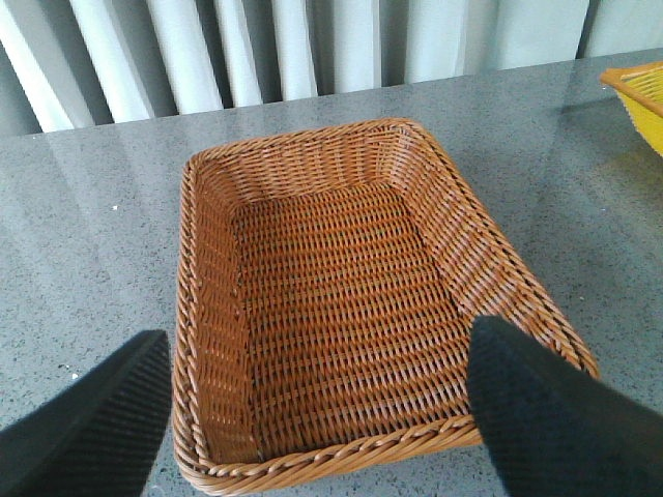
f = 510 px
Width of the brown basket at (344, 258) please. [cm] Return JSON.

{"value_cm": 24.0}

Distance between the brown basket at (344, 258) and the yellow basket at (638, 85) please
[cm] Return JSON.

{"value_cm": 41.1}

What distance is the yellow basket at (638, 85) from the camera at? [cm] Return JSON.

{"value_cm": 58.6}

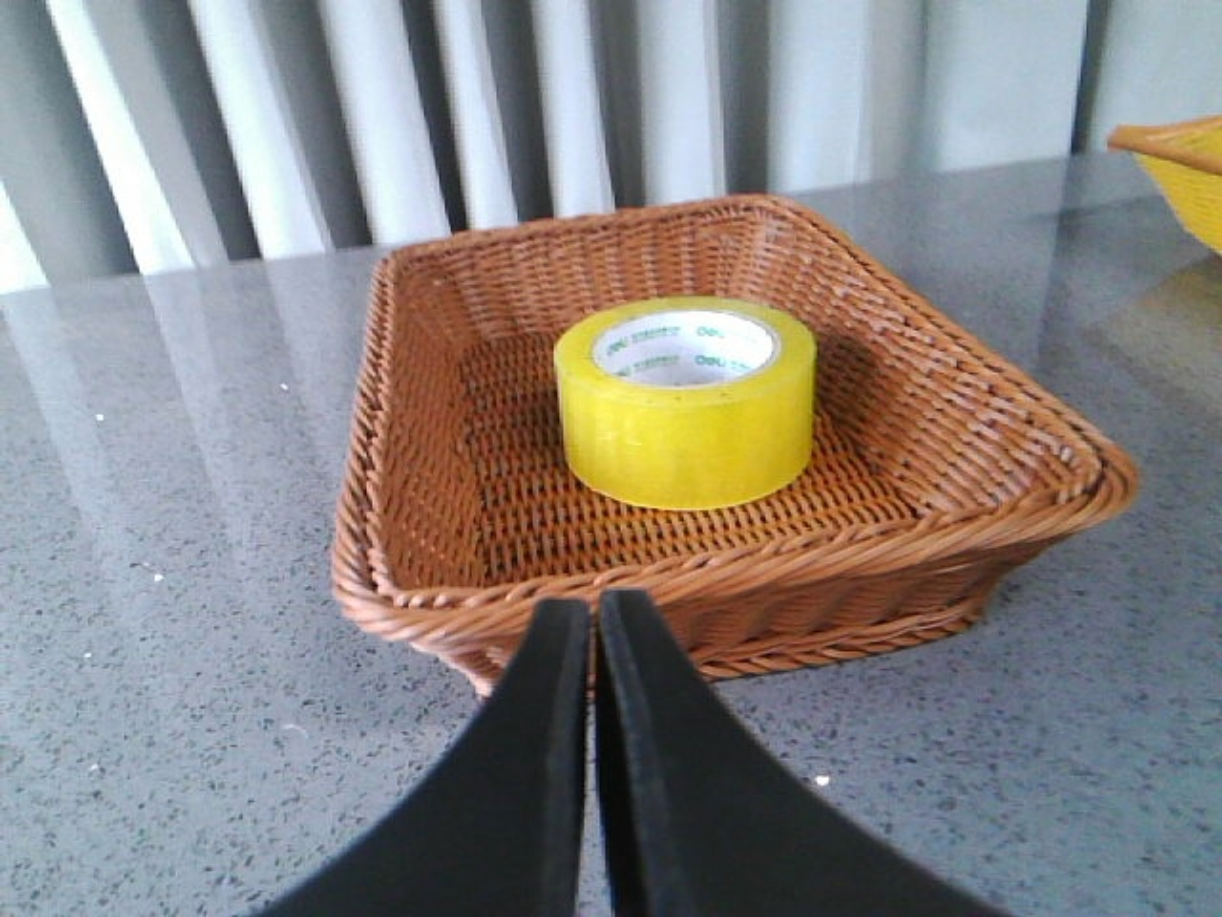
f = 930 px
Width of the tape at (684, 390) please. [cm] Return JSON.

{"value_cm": 10.3}

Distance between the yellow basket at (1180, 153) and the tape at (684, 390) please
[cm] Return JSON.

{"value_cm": 38.2}

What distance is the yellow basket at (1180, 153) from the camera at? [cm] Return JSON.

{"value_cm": 54.8}

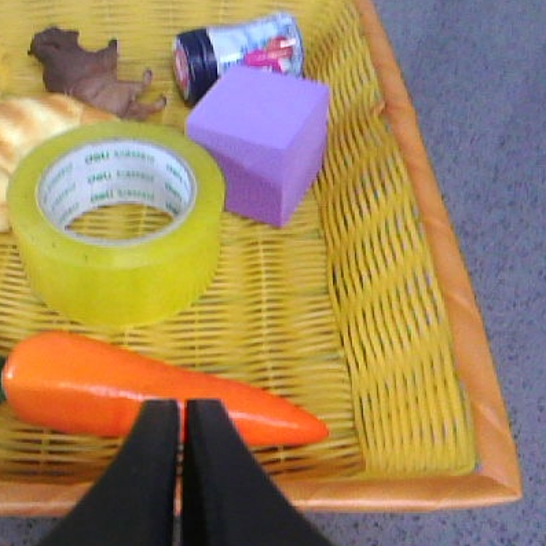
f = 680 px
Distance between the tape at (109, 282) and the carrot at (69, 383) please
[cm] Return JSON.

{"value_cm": 5.5}

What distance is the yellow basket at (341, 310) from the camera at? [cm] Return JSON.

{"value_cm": 33.9}

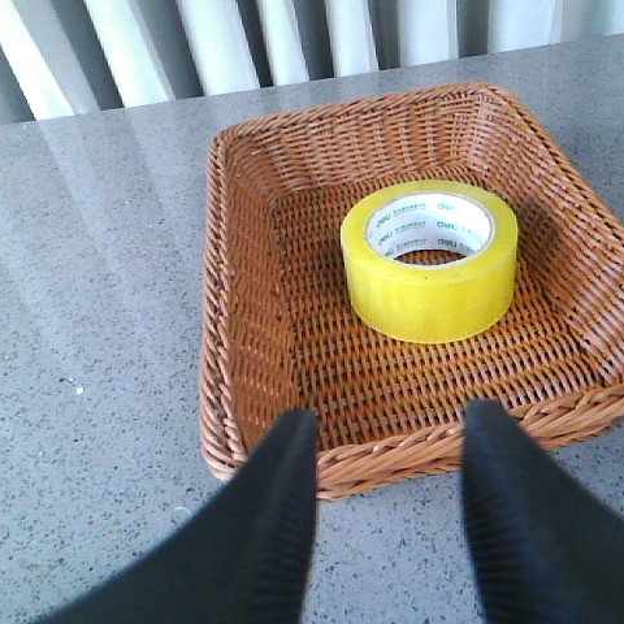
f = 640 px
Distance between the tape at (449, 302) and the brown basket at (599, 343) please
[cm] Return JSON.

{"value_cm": 9.0}

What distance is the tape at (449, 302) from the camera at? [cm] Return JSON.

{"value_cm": 36.3}

